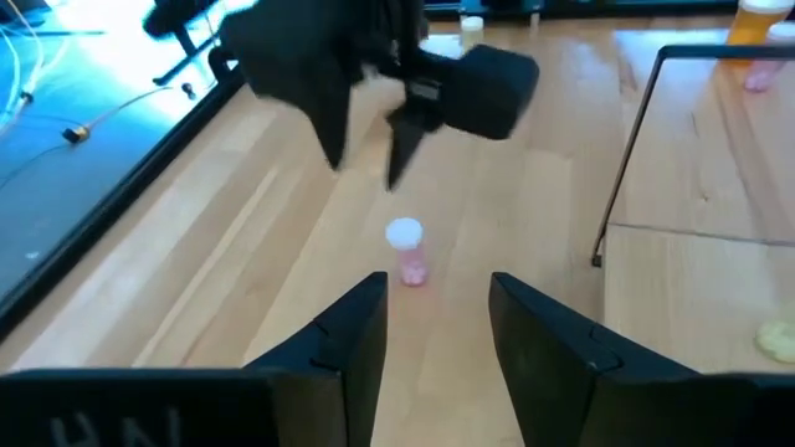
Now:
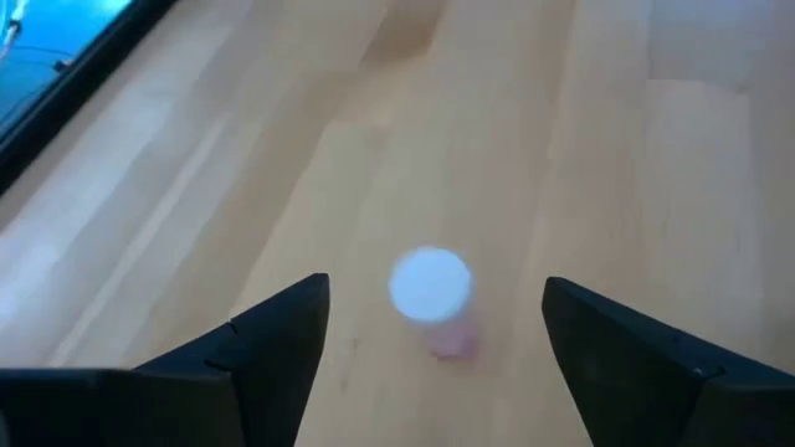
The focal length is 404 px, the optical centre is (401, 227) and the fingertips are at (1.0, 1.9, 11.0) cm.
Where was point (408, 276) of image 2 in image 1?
[393, 228]
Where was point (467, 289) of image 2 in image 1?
[421, 234]
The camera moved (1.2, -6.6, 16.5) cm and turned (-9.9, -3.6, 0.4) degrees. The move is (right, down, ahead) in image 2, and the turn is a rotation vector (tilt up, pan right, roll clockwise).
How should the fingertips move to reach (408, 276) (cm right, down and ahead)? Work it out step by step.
In image 1: (393, 228)
Lens distortion: small
With the camera's turn undone = (393, 228) rotated by (9.9, 3.6, -0.4) degrees = (418, 157)
Disparity in y = 157 - 276 = -119 px
Pixels from centre = 157 - 227 = -70 px
Depth = (focal length · move down - pixels from centre · move ahead) / disparity = (404 · (-6.6) - (-70) · 16.5) / (-119) = (-2666.4 - (-1155)) / (-119) = -1511.4 / (-119) = 12.7 cm
Right of the camera = (x - centre x) · depth / focal length = (408 - 401) · 12.7 / 404 = 0.2 cm
Down from the camera = (y - centre y) · depth / focal length = (276 - 227) · 12.7 / 404 = 1.5 cm
From the fingertips = (right, down, depth) - fingertips = (0.2, 1.5, 12.7) - (1.0, 1.9, 11.0) = (-0.8, -0.4, 1.7) cm
If I closed now, would that point be between the fingertips? no
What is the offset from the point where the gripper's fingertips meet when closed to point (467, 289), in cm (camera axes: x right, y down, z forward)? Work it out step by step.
In image 1: (421, 234)
Lens distortion: small
With the camera's turn undone = (421, 234) rotated by (9.9, 3.6, -0.4) degrees = (447, 163)
Disparity in y = 163 - 289 = -126 px
Pixels from centre = 163 - 227 = -64 px
Depth = (focal length · move down - pixels from centre · move ahead) / disparity = (404 · (-6.6) - (-64) · 16.5) / (-126) = (-2666.4 - (-1056)) / (-126) = -1610.4 / (-126) = 12.8 cm
Right of the camera = (x - centre x) · depth / focal length = (467 - 401) · 12.8 / 404 = 2.1 cm
Down from the camera = (y - centre y) · depth / focal length = (289 - 227) · 12.8 / 404 = 2.0 cm
From the fingertips = (right, down, depth) - fingertips = (2.1, 2.0, 12.8) - (1.0, 1.9, 11.0) = (1.1, 0.1, 1.8) cm
If I closed now, would that point be between the fingertips? no
